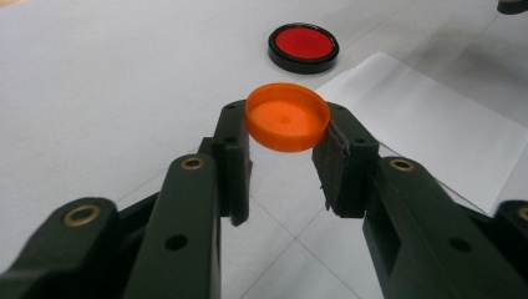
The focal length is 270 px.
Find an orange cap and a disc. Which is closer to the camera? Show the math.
Orange cap: pixel (287, 116), depth: about 10.9 cm
Disc: pixel (304, 47), depth: about 25.7 cm
Depths: 10.9 < 25.7
Closer: orange cap
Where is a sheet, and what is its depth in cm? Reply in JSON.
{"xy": [430, 131], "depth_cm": 21.7}
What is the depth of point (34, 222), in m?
0.153
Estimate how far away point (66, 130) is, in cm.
19.5
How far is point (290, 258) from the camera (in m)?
0.151
